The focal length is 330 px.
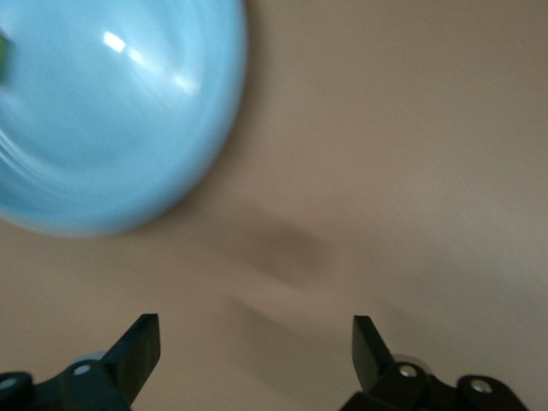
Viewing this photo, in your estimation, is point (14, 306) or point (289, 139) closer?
point (289, 139)

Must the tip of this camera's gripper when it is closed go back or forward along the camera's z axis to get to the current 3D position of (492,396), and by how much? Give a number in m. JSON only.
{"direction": "back", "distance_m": 0.073}

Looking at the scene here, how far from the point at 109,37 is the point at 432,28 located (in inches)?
7.01

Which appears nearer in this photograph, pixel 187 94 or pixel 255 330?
pixel 187 94

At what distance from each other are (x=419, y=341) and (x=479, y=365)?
3.8cm

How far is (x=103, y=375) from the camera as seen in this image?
102 millimetres

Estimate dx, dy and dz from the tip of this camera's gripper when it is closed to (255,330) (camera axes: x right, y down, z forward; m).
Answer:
(-0.003, 0.014, 0.043)

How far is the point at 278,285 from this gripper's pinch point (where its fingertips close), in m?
0.042

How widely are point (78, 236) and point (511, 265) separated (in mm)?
261

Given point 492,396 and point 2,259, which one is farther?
point 2,259

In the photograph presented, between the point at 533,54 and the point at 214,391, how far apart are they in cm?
26.9

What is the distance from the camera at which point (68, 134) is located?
0.197 metres

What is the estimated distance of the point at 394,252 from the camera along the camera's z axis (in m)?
0.192

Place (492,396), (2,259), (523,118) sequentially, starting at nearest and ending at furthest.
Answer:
1. (492,396)
2. (523,118)
3. (2,259)

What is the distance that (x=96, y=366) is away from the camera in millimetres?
106

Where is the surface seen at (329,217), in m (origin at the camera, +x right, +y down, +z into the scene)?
(0.030, 0.005, 0.193)

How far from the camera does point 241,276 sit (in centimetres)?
20.3

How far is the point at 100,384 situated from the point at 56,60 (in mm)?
185

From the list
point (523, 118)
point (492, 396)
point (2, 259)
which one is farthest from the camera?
point (2, 259)

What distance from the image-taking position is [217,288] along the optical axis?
20.6 cm

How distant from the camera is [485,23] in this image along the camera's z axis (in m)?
0.170

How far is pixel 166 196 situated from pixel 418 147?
0.141 metres

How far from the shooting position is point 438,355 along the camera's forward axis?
19.8 centimetres

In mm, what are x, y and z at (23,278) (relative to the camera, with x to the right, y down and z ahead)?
(-169, 46, 220)

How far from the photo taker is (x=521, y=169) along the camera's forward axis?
7.02 inches

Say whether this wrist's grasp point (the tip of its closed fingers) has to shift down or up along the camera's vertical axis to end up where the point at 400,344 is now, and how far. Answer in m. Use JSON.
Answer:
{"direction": "down", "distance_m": 0.020}

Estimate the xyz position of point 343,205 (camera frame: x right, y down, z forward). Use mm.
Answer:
(38, -2, 191)
